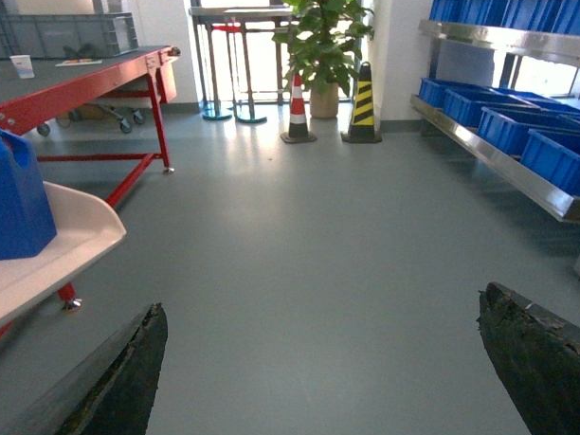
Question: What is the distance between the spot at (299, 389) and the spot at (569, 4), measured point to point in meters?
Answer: around 1.84 metres

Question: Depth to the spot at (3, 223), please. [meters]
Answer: around 0.28 metres

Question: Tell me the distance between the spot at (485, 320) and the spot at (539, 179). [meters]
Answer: around 1.91 metres

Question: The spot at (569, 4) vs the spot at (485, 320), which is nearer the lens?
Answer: the spot at (485, 320)

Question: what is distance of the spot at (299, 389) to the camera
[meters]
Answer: around 1.20 metres

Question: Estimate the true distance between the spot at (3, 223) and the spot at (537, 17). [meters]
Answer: around 2.20 metres

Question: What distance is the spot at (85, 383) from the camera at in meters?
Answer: around 0.07 metres

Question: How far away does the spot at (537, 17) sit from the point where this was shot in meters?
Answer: around 1.74 metres

